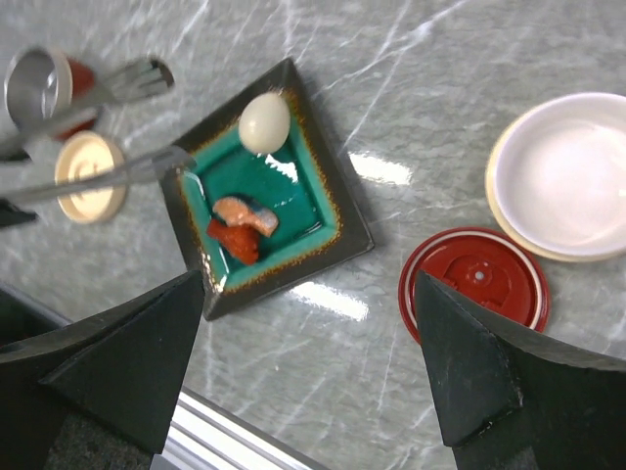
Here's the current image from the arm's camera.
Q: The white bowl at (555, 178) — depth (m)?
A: Around 0.294 m.
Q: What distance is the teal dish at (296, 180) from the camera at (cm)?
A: Somewhere near 38.9 cm.
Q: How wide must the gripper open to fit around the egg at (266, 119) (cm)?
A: roughly 4.9 cm
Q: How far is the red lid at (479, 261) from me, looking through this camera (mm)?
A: It's about 324 mm away.
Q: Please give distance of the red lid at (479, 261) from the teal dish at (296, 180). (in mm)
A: My estimate is 188 mm.
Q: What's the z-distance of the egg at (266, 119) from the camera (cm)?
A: It's roughly 36.0 cm from the lens.
